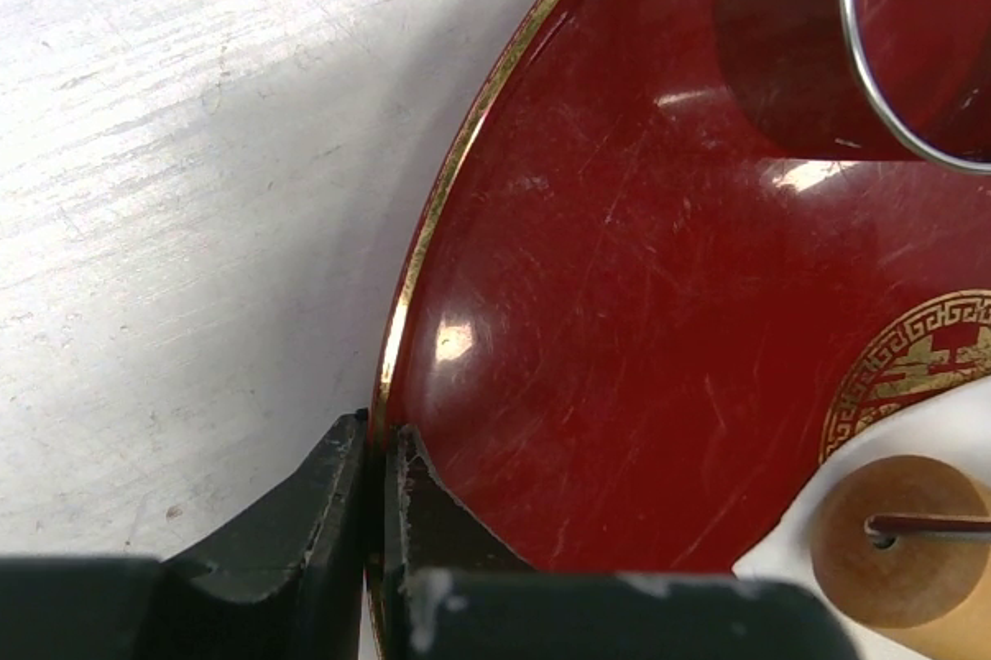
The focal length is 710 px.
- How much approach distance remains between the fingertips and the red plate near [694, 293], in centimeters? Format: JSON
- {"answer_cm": 3.3}
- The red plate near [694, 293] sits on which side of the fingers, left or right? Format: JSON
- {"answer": "right"}
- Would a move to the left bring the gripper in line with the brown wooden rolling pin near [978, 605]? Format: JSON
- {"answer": false}
